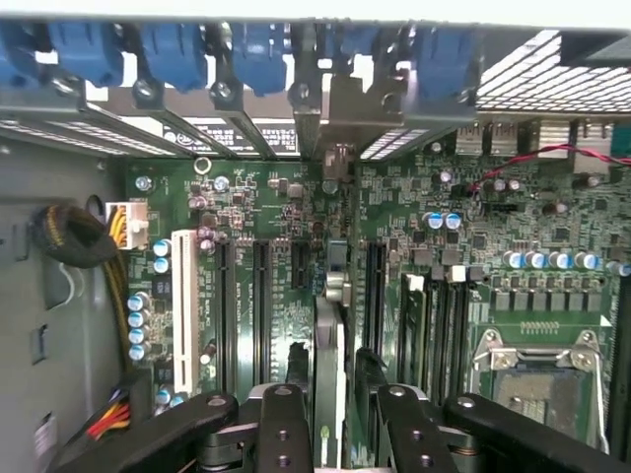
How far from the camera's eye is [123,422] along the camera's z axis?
7.56 inches

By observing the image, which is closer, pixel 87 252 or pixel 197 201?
pixel 87 252

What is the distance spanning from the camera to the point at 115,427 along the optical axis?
187 mm

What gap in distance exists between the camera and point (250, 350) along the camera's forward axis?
21.7 cm

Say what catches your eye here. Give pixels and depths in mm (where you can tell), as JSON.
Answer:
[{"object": "motherboard", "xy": [286, 266], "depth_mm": 214}, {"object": "gpu", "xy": [328, 365]}]

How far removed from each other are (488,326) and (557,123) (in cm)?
11.1

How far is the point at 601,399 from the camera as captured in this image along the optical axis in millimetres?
220

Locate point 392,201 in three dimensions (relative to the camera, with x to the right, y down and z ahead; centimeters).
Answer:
(4.2, -2.1, 21.1)

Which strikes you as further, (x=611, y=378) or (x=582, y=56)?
(x=611, y=378)

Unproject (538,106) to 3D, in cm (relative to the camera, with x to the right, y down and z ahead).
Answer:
(9.7, -5.8, 16.5)

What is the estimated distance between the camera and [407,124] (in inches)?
4.20

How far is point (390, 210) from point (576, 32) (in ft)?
0.498

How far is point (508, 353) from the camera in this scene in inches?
8.52

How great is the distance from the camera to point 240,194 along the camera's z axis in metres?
0.210

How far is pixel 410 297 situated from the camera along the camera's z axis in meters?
0.202

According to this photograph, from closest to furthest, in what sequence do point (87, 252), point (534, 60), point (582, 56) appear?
point (582, 56) < point (534, 60) < point (87, 252)

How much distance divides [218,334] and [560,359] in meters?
0.194

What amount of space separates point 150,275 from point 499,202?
0.195 metres
